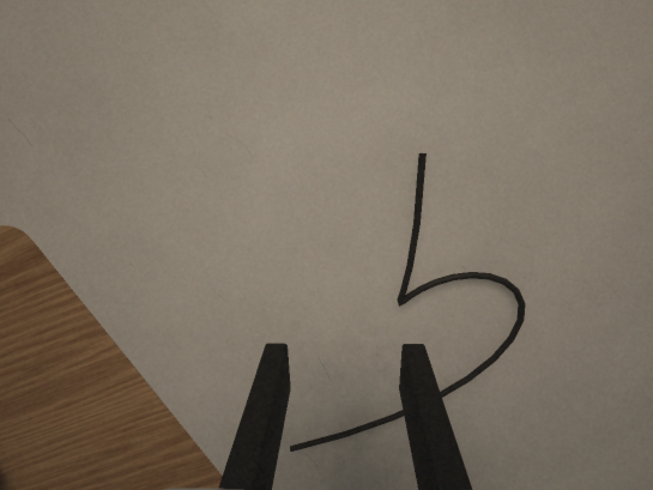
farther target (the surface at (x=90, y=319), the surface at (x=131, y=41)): The surface at (x=90, y=319)
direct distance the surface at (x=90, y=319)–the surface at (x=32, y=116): 11.0 centimeters
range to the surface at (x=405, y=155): 15.8 centimeters
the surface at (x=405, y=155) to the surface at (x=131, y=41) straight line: 12.8 centimeters
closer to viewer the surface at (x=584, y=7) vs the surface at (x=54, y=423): The surface at (x=584, y=7)
